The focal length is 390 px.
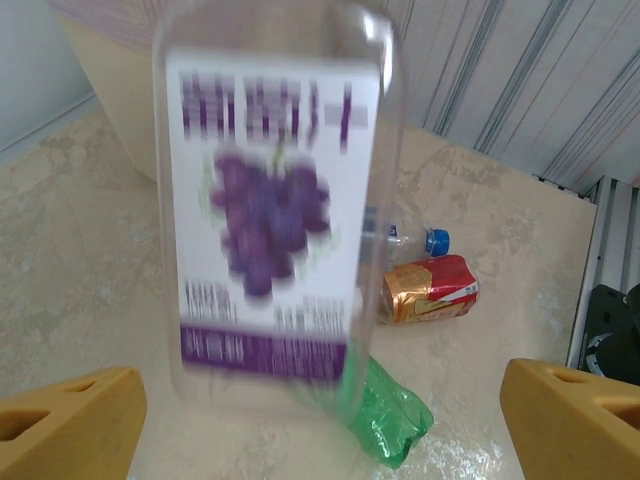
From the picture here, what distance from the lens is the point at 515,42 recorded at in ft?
1.715

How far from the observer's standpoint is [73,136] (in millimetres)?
542

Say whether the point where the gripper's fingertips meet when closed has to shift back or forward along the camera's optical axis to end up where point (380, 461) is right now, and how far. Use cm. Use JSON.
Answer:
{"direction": "forward", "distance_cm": 21.2}

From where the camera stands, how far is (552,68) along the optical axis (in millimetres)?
521

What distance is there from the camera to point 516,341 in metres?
0.415

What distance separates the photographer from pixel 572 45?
493 mm

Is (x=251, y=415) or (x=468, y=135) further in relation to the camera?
(x=468, y=135)

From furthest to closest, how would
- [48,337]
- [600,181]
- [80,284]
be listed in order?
[600,181] > [80,284] > [48,337]

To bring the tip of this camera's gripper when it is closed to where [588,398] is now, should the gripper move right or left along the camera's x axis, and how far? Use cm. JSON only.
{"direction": "right", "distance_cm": 4.8}

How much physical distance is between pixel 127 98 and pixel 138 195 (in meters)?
0.153

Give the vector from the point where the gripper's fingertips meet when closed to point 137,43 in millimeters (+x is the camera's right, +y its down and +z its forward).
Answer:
(-139, -184, 204)

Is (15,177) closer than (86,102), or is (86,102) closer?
(15,177)

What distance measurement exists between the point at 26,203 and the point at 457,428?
0.543 metres

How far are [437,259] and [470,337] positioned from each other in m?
0.093

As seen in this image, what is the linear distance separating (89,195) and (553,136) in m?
0.655

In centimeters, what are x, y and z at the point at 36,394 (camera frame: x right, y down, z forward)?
(-5.6, 3.2, 7.8)

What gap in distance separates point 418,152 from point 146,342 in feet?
1.441

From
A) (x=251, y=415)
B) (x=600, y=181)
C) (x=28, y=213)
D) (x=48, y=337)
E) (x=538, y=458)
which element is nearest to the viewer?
(x=538, y=458)

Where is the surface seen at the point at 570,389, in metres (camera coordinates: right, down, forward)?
(0.047, 0.028, 0.072)

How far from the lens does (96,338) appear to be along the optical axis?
381 mm

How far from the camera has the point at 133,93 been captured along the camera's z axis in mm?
353

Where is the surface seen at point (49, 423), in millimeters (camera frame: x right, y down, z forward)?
(-46, 32, 67)

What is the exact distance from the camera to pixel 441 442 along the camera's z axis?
1.156 ft

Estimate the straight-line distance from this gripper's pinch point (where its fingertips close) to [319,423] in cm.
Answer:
29.2

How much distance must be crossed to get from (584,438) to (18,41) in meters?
0.730

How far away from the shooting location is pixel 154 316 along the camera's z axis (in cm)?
40.0

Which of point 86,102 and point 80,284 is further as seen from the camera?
point 86,102
